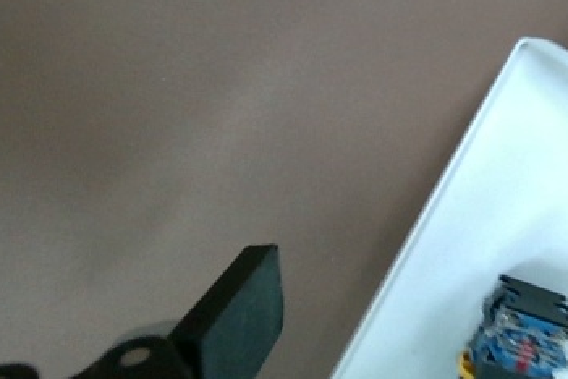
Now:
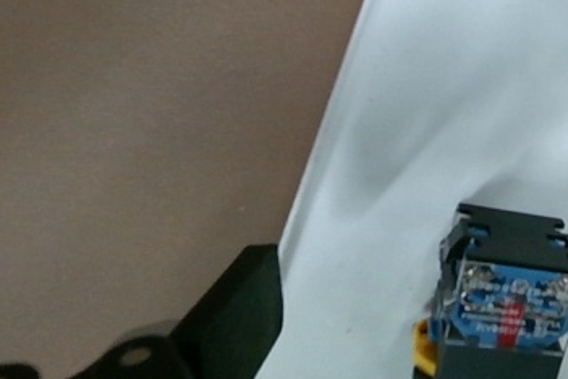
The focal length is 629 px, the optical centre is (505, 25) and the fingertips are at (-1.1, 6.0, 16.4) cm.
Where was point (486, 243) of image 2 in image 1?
[516, 300]
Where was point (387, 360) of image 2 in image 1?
[435, 377]
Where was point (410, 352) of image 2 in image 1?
[456, 369]
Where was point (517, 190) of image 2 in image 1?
[539, 272]
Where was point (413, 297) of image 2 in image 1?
[460, 335]
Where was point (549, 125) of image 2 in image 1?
[565, 232]
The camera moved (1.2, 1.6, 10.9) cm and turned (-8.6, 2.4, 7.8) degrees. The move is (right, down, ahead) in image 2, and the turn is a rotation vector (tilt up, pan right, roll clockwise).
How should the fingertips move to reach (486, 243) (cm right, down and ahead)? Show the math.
Match in image 1: (516, 300)
Lens distortion: small
Corrected for the turn = (516, 300) rotated by (8.6, -2.4, -7.8) degrees = (519, 192)
Parallax in y = 192 - 243 = -51 px
Pixels from centre = 192 - 25 = 167 px
Depth = (focal length · move down - pixels from centre · move ahead) / parallax = (629 · 1.6 - 167 · 10.9) / (-51) = (1006.4 - 1820.3) / (-51) = -813.9 / (-51) = 16.0 cm
Right of the camera = (x - centre x) · depth / focal length = (486 - 505) · 16.0 / 629 = -0.5 cm
Down from the camera = (y - centre y) · depth / focal length = (243 - 25) · 16.0 / 629 = 5.5 cm
From the fingertips = (right, down, depth) - fingertips = (-0.5, 5.5, 16.0) - (-1.1, 6.0, 16.4) = (0.6, -0.5, -0.4) cm
Between the fingers? yes
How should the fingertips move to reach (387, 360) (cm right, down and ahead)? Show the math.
Match in image 1: (435, 377)
Lens distortion: small
Corrected for the turn = (435, 377) rotated by (8.6, -2.4, -7.8) degrees = (453, 270)
Parallax in y = 270 - 360 = -90 px
Pixels from centre = 270 - 25 = 245 px
Depth = (focal length · move down - pixels from centre · move ahead) / parallax = (629 · 1.6 - 245 · 10.9) / (-90) = (1006.4 - 2670.5) / (-90) = -1664.1 / (-90) = 18.5 cm
Right of the camera = (x - centre x) · depth / focal length = (387 - 505) · 18.5 / 629 = -3.5 cm
Down from the camera = (y - centre y) · depth / focal length = (360 - 25) · 18.5 / 629 = 9.9 cm
From the fingertips = (right, down, depth) - fingertips = (-3.5, 9.9, 18.5) - (-1.1, 6.0, 16.4) = (-2.4, 3.9, 2.1) cm
Between the fingers? no
